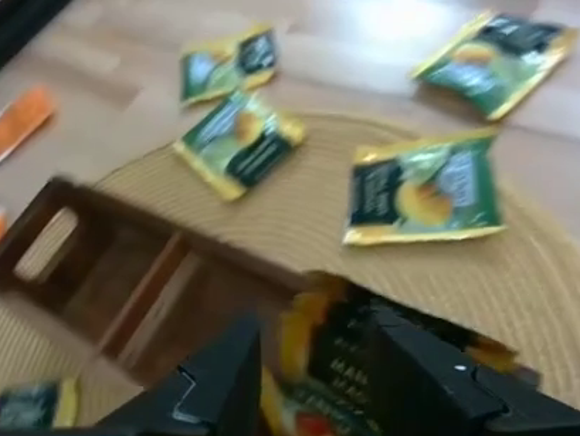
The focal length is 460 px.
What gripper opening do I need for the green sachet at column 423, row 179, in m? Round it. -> 0.07
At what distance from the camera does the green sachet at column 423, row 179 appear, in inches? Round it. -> 10
